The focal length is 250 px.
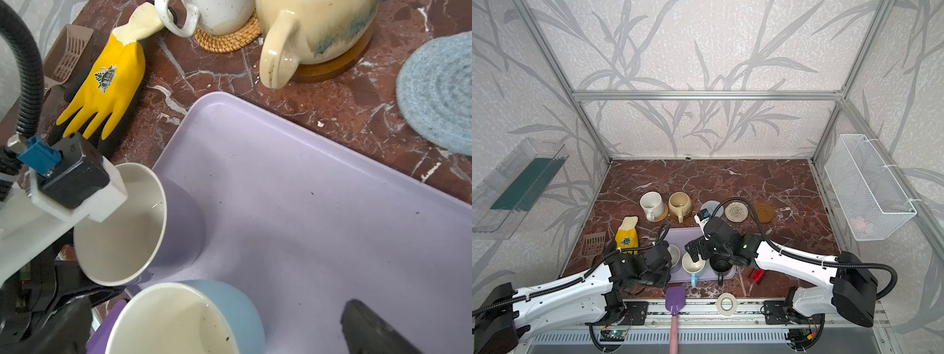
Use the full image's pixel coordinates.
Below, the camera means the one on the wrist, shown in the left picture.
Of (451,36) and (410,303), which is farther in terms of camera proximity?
(451,36)

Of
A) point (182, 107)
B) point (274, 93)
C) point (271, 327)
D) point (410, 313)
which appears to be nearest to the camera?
point (410, 313)

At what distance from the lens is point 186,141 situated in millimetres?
292

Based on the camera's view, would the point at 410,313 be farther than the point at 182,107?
No

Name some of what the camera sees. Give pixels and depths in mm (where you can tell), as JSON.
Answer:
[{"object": "light blue cup", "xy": [181, 336], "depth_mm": 211}, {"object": "rattan coaster", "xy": [227, 38], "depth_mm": 310}, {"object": "lilac cup", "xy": [134, 223]}]

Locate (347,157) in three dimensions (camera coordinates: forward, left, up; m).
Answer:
(0.234, -0.096, 0.016)

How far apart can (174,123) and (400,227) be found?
9.70 inches

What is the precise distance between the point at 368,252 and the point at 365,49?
0.599 ft

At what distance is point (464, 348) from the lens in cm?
18.7

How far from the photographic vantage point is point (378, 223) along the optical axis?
0.219m

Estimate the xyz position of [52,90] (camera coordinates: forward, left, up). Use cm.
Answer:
(38.5, 30.2, 13.3)

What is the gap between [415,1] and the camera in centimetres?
25.9

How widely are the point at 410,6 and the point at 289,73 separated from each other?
0.478ft

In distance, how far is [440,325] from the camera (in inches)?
7.60

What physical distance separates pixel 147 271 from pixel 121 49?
0.286m

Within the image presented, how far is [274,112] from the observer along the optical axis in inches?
10.79

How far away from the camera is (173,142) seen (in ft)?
0.944

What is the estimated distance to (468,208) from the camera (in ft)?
0.651
